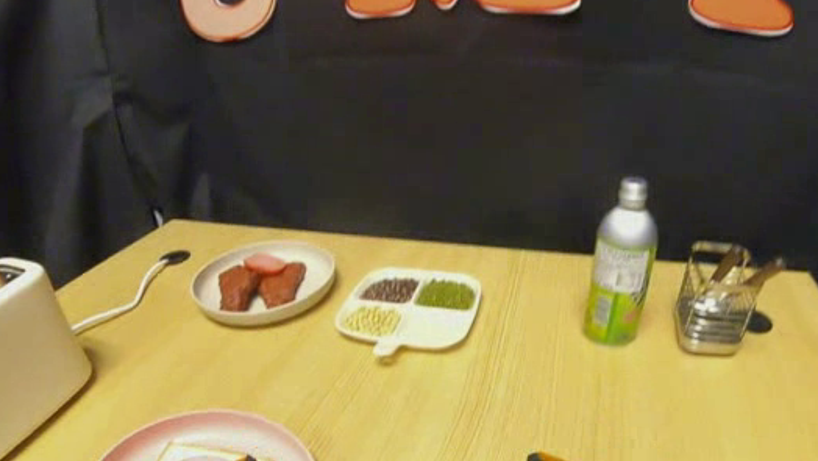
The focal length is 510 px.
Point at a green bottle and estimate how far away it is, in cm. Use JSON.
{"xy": [628, 233], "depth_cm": 44.7}
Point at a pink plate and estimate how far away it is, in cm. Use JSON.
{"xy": [227, 428], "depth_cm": 40.8}
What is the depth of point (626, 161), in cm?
70.0
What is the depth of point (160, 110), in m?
1.078
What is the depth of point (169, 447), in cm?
37.9
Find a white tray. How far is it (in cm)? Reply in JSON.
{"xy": [434, 327], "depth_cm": 56.7}
